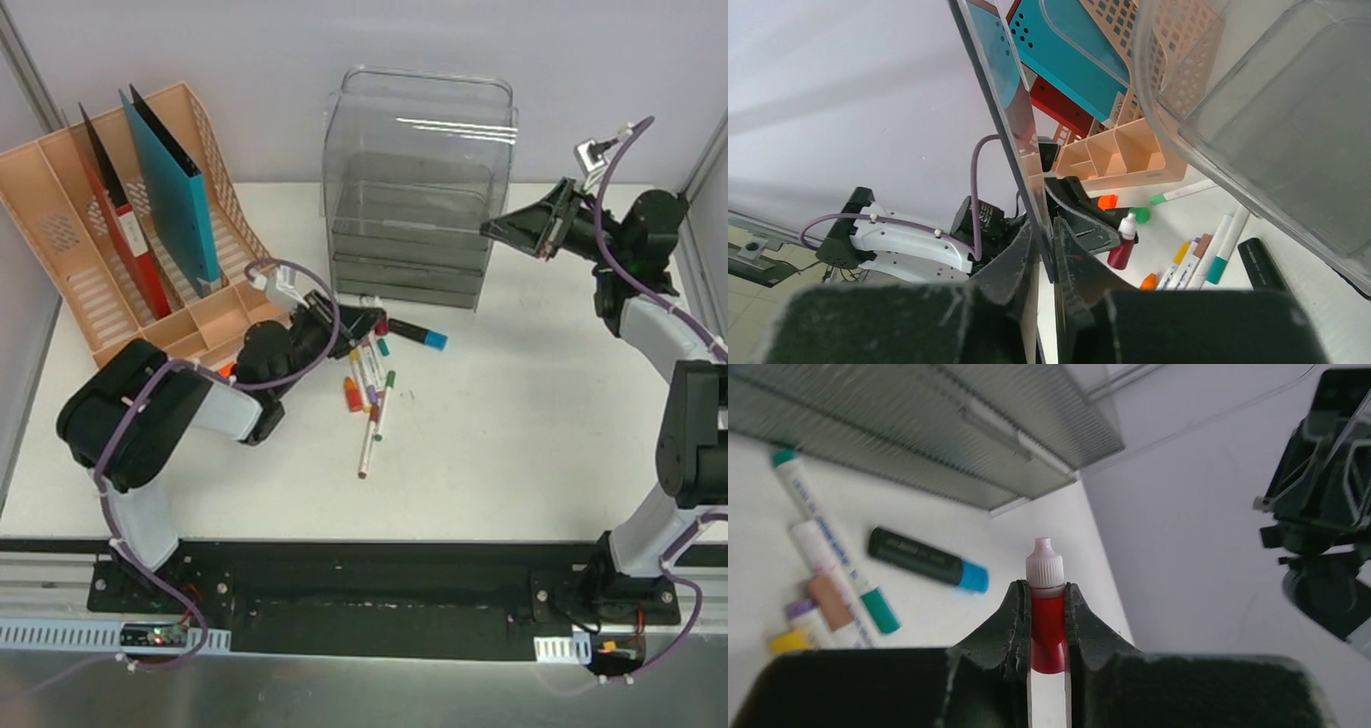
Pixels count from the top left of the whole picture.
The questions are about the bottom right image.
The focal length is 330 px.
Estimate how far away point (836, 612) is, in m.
0.17
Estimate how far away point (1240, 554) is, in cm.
65.8
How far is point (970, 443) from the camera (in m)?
0.24
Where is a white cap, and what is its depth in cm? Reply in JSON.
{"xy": [1045, 569], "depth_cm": 12.5}
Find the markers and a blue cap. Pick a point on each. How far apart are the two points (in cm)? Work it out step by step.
Markers: pixel (826, 561), depth ≈ 18.1 cm
Blue cap: pixel (973, 578), depth ≈ 27.6 cm
Offset across the image ≈ 6.2 cm
Depth offset = 27.6 - 18.1 = 9.5 cm
Total distance = sqrt(offset across the image^2 + depth offset^2) = sqrt(6.2^2 + 9.5^2) = 11.3 cm
